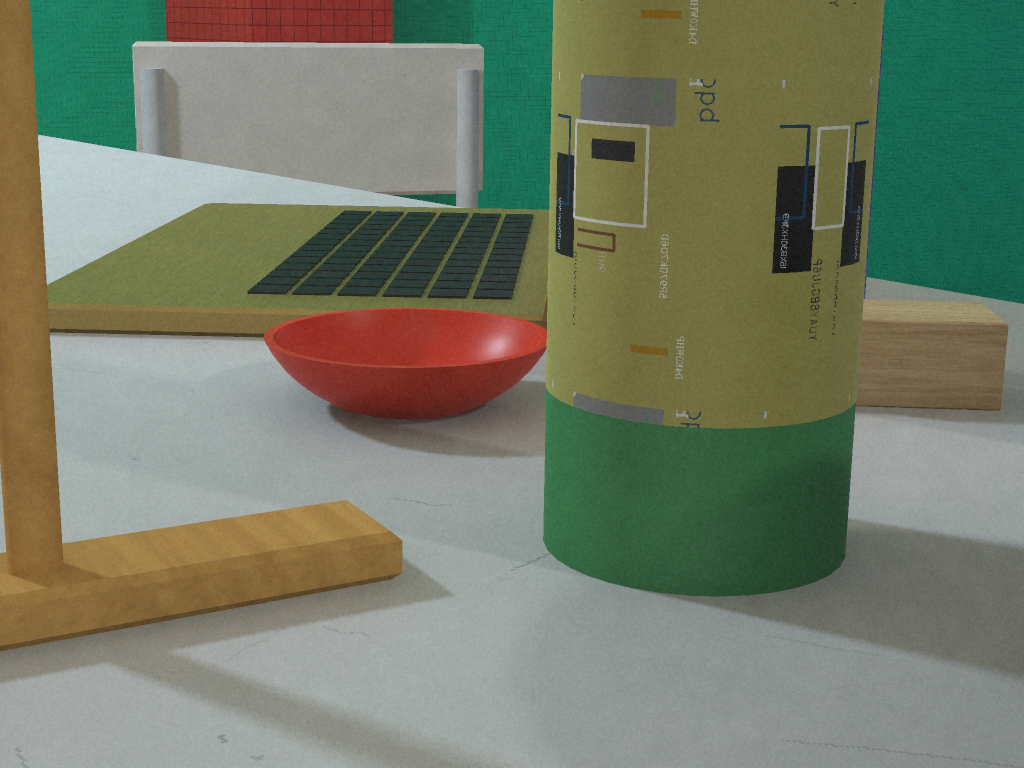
Operator: Who is nearer to the camera, the bowl located at (407,348) or the laptop located at (307,268)?
Robot: The bowl.
Operator: For this photo, is pixel (463,225) or the block located at (931,355) closer to the camera?
Robot: The block located at (931,355).
Operator: Assess if pixel (793,488) is at a larger distance from the camera than pixel (236,513).
Robot: No.
Operator: Range to pixel (417,165)?
Robot: ~189.6 cm.
Operator: depth of pixel (252,569)
Robot: ~33.9 cm.
Operator: Depth reading at pixel (934,516)?
Robot: ~41.0 cm.
Operator: Measure pixel (793,488) to pixel (236,513), straight line.
Robot: ~14.8 cm.
Operator: Estimate the camera's range to pixel (414,456).
Robot: ~45.7 cm.
